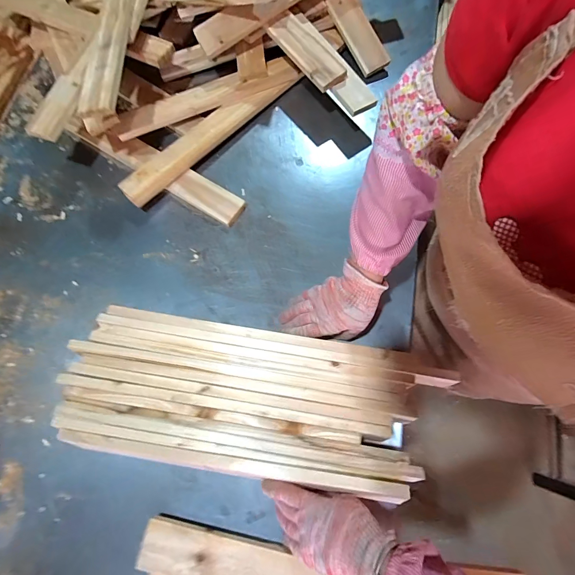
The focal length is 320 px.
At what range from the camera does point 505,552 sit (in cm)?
97.2

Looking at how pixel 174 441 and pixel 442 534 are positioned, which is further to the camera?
pixel 442 534

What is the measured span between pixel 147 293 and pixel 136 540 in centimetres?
37.5

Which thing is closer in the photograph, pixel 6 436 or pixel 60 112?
pixel 6 436

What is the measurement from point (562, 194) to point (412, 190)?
21.1cm

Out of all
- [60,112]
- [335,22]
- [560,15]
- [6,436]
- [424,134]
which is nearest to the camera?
[560,15]

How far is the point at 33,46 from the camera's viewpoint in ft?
2.42

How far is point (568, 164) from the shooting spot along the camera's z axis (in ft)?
0.59

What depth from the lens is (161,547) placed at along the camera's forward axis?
43.5 cm

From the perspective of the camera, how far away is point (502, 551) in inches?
38.40

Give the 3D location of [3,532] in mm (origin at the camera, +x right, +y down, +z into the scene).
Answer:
(-408, 353, 467)

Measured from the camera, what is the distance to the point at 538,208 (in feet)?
0.65

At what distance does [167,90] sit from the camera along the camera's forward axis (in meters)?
0.71

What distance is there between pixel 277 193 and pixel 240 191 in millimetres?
74

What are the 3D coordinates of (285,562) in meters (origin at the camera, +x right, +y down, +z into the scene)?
(-0.003, 0.366, 0.432)

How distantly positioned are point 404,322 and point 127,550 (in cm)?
53.7

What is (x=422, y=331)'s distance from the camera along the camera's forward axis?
1.985 ft

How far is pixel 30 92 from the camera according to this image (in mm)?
733

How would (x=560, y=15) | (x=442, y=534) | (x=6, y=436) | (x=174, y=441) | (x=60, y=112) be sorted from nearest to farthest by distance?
1. (x=560, y=15)
2. (x=174, y=441)
3. (x=6, y=436)
4. (x=60, y=112)
5. (x=442, y=534)

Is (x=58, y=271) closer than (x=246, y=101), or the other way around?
(x=58, y=271)

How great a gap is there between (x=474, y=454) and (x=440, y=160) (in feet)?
3.85

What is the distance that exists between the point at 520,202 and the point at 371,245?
238mm

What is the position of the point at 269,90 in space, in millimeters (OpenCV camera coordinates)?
(-38, -411, 679)
